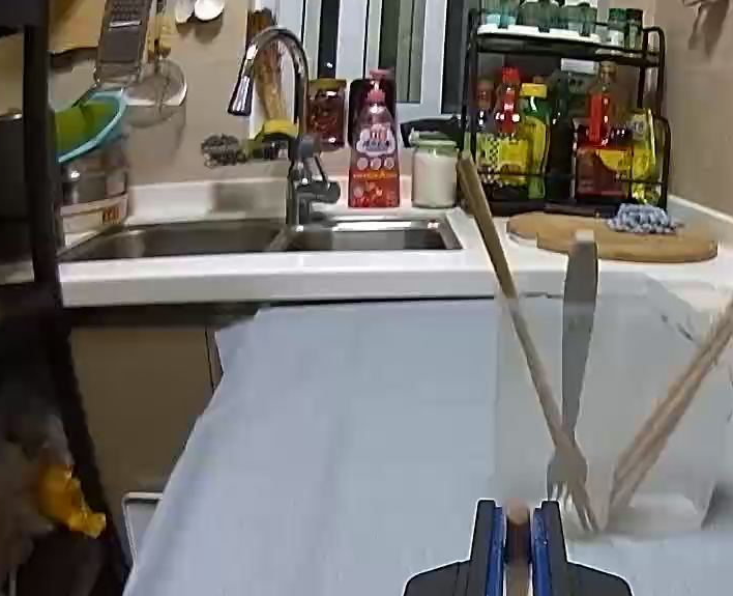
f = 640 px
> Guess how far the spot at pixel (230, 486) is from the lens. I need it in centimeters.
44.0 cm.
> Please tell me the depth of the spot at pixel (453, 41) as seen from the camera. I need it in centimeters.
135.9 cm.
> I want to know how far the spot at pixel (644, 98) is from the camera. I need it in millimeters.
1230 mm.
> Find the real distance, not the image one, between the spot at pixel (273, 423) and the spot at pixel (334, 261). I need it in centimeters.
36.0 cm.
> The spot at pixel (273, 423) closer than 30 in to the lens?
Yep.
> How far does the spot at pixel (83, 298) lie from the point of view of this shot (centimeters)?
82.9 cm.
